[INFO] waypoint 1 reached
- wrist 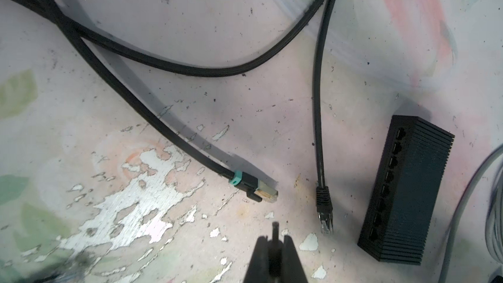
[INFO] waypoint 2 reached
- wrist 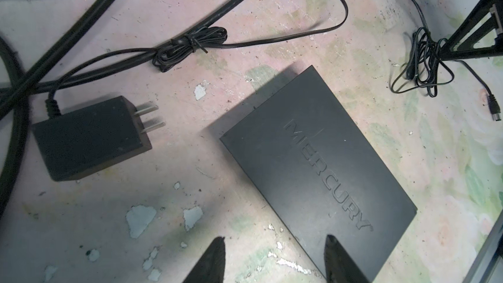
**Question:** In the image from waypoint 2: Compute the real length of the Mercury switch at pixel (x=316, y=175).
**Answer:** The length of the Mercury switch at pixel (x=316, y=175) is about 165 mm.

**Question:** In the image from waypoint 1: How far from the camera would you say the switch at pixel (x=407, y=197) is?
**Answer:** The estimated depth of the switch at pixel (x=407, y=197) from the camera is 202 mm.

